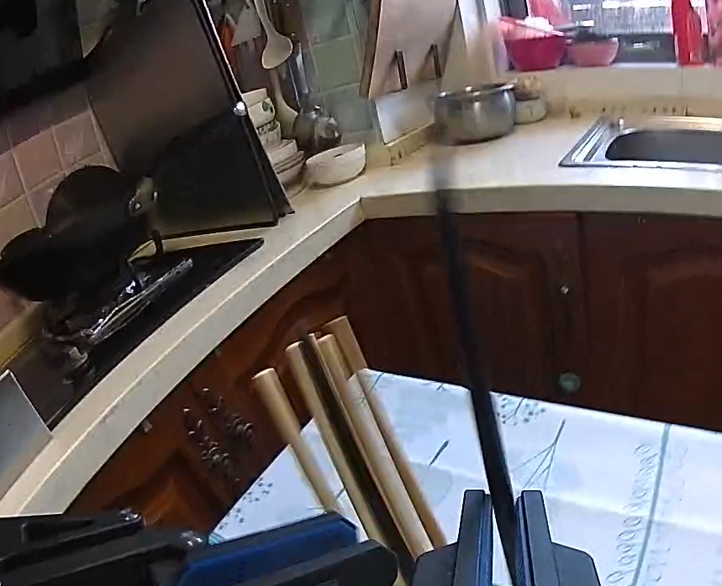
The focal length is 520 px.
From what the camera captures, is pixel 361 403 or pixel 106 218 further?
pixel 106 218

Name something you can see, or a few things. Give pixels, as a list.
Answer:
- black chopstick (466, 343)

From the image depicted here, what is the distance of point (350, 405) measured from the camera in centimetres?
16.8

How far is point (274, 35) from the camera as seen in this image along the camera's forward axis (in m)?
0.930

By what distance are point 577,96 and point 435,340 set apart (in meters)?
0.681

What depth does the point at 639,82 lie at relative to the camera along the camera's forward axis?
0.979m

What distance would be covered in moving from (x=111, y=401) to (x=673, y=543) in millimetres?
544

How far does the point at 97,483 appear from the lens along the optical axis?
0.471m

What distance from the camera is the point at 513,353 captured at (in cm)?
82.8

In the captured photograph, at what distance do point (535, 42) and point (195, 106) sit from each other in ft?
2.536

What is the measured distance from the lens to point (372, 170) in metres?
0.993

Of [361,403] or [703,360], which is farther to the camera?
[703,360]

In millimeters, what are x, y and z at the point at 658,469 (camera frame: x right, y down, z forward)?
(229, 135, 332)

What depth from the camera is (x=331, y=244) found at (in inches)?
31.08

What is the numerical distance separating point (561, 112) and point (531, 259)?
581 mm

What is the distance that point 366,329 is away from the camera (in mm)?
884

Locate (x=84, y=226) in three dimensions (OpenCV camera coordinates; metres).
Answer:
(-0.401, -0.108, 0.654)

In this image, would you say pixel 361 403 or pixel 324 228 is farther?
pixel 324 228
